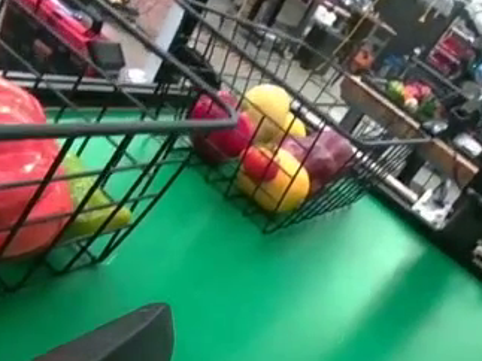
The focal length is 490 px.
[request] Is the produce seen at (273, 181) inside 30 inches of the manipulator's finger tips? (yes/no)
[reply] Yes
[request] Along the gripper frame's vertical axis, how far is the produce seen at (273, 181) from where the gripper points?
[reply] Down: 1.6 inches
